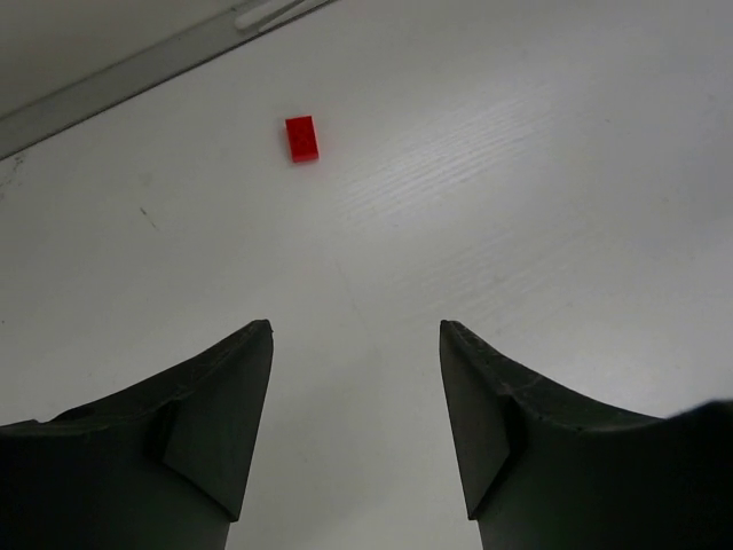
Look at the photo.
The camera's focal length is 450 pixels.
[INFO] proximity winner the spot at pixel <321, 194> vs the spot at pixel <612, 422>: the spot at pixel <612, 422>
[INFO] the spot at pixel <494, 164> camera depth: 28 centimetres
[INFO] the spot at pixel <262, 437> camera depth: 27 centimetres
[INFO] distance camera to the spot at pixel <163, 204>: 26 centimetres
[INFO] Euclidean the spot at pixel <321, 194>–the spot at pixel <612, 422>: 23 centimetres
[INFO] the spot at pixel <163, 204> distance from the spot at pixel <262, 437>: 15 centimetres
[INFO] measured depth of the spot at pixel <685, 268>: 30 centimetres
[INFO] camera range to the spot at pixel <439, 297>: 28 centimetres
